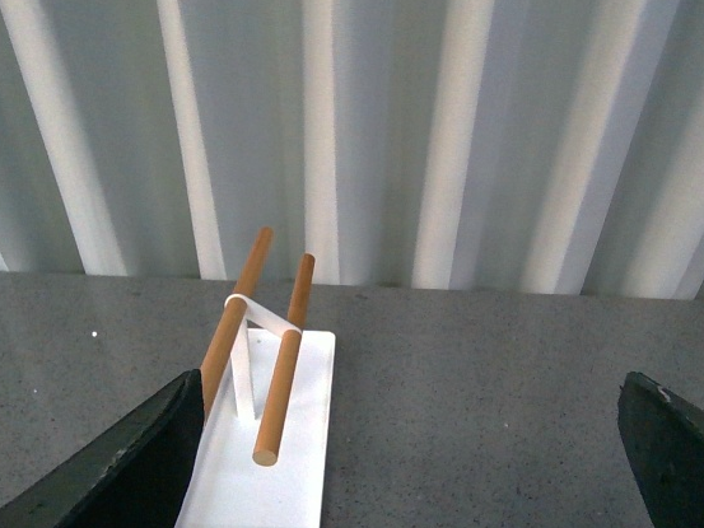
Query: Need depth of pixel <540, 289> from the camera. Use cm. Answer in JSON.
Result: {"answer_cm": 69.0}
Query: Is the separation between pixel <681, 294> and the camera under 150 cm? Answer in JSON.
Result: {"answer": true}
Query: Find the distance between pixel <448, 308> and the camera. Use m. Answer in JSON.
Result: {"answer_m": 0.644}
